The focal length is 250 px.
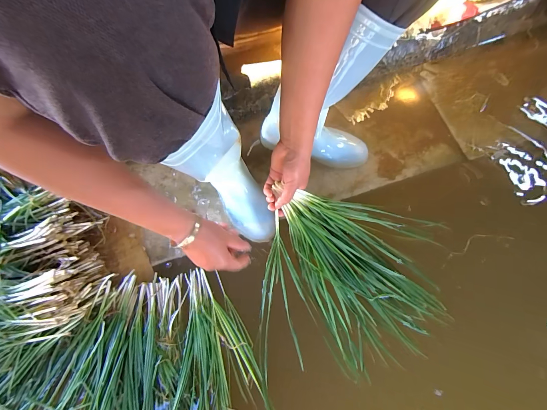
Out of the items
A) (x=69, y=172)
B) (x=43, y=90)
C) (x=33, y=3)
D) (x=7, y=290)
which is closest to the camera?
(x=33, y=3)

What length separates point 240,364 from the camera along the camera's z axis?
0.45 m

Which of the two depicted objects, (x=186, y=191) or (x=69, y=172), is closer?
(x=69, y=172)

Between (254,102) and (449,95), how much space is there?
0.49m

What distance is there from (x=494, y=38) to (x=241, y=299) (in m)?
0.92

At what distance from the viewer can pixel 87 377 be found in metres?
0.44

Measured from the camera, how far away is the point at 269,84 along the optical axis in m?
0.57

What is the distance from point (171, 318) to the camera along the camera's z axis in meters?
0.47

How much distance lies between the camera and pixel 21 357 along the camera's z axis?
43.6cm

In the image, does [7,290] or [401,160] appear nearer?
[7,290]

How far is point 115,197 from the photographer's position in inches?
12.22

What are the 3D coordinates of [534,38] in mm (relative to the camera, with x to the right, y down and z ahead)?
(681, -434, 657)

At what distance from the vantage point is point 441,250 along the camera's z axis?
0.50 m

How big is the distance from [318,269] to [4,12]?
0.46 metres

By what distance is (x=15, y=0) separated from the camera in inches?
4.07

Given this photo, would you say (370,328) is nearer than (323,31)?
No

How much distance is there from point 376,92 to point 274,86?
33.9cm

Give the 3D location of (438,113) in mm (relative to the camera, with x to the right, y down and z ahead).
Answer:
(400, -223, 612)

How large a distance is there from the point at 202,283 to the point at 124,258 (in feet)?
0.58

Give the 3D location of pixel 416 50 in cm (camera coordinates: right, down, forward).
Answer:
(34.5, -37.5, 60.8)

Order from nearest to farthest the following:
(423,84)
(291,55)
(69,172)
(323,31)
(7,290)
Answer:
(69,172) → (323,31) → (291,55) → (7,290) → (423,84)

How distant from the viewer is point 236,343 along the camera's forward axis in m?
0.45

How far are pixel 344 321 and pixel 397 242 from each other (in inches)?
7.42
